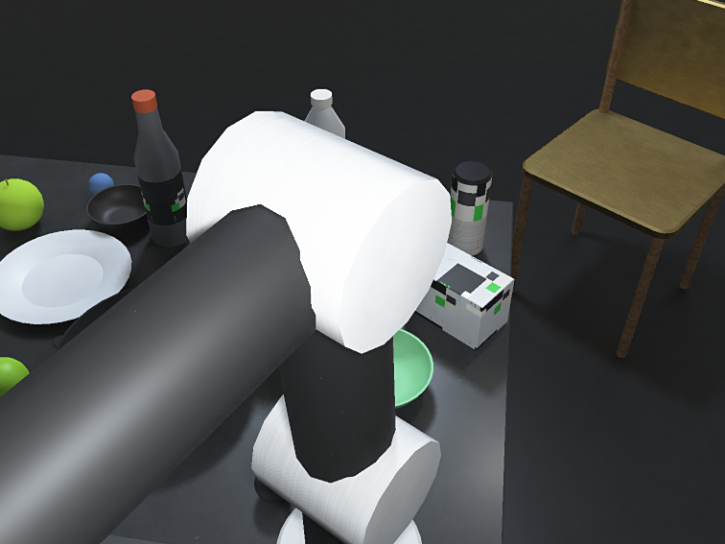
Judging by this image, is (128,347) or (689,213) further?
(689,213)

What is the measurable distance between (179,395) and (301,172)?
0.452ft

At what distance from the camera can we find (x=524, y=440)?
201.6 centimetres

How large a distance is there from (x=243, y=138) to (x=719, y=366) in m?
2.064

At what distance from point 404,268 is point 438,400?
0.514 metres

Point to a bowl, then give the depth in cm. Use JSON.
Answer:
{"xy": [117, 207], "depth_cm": 121.3}

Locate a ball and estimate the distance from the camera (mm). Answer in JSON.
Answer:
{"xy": [100, 182], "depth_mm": 1212}

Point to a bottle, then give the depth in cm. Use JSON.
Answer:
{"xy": [159, 175], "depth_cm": 106.7}

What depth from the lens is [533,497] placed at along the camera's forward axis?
6.220 feet

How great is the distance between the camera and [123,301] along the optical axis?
0.400 meters

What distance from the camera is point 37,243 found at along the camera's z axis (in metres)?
1.137

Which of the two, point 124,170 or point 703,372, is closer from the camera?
point 124,170

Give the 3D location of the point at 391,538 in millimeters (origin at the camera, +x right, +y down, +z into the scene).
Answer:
(24, 222, 661)

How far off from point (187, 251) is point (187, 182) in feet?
2.882

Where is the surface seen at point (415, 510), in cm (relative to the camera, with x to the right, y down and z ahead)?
(4.6, 20.5, 68.3)

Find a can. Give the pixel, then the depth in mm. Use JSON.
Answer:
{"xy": [469, 206], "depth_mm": 1067}

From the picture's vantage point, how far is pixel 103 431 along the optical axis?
353 mm

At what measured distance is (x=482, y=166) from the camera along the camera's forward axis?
1.067m

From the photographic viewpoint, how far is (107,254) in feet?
3.684

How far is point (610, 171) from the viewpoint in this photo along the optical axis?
2.094m

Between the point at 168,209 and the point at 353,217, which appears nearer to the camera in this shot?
the point at 353,217
